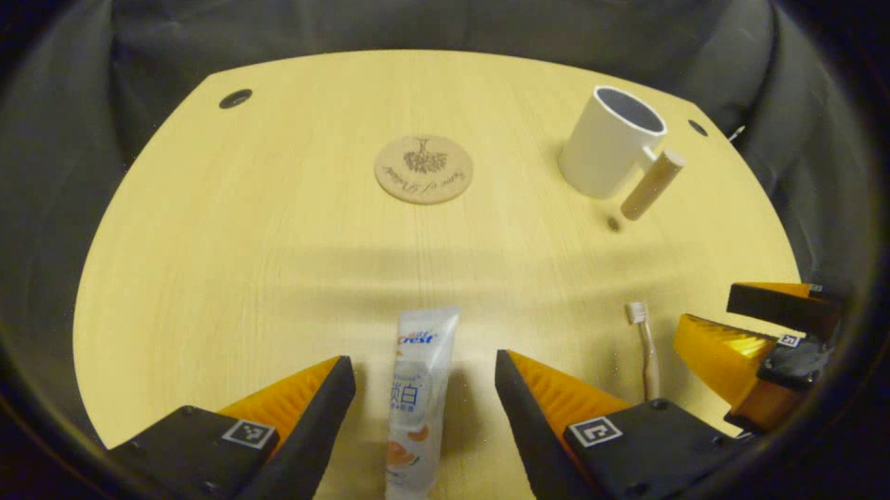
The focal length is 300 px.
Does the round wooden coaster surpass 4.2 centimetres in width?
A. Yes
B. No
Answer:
A. Yes
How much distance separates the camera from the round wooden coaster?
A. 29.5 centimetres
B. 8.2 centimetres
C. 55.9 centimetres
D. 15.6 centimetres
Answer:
A. 29.5 centimetres
